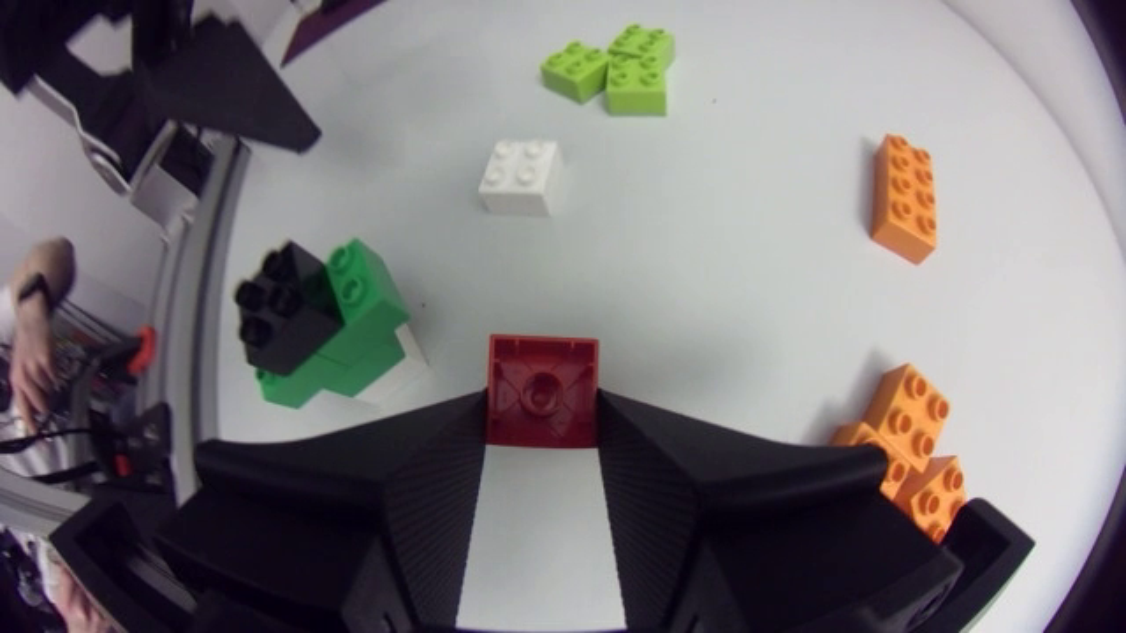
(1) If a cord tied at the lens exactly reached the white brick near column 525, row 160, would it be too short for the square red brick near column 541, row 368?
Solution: no
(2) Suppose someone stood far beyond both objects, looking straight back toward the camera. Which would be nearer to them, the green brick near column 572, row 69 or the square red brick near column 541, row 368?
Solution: the green brick
